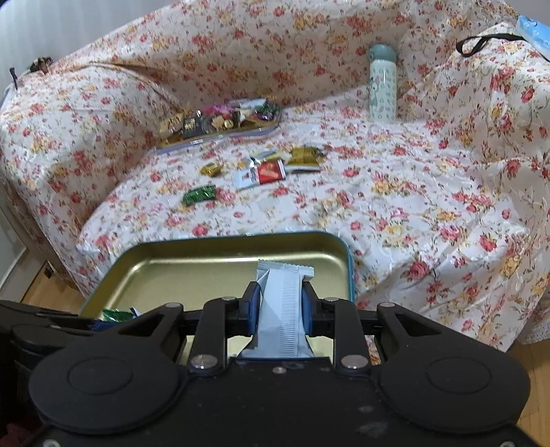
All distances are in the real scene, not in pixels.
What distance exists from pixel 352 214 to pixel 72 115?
24.83 inches

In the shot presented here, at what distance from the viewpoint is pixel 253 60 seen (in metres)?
0.54

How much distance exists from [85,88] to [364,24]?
0.70m

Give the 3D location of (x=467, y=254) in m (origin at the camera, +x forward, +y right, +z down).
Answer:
(0.234, 0.211, 0.033)

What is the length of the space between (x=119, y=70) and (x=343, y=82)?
0.63 meters

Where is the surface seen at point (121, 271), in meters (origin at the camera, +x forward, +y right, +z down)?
(0.312, -0.228, 0.066)

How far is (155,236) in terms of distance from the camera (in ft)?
1.11

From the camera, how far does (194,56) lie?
0.53 meters

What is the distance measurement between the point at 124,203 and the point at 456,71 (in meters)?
0.70

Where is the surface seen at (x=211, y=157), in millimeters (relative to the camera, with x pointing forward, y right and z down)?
(506, -143, -139)

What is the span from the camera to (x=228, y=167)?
0.46 m

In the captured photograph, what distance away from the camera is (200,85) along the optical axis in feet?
2.07

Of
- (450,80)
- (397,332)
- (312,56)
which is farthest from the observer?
(312,56)

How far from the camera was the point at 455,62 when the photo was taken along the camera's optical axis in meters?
0.34

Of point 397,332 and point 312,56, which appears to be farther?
point 312,56

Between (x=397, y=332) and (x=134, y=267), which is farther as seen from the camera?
(x=134, y=267)

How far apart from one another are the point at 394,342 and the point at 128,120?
687mm

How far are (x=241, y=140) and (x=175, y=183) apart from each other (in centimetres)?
16.9

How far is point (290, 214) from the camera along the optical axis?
32.9 cm

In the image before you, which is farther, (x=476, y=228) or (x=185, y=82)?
(x=185, y=82)

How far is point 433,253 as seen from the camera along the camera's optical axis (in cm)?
24.4

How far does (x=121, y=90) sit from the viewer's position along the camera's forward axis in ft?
1.67

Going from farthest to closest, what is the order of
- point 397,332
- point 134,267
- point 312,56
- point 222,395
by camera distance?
point 312,56
point 134,267
point 397,332
point 222,395
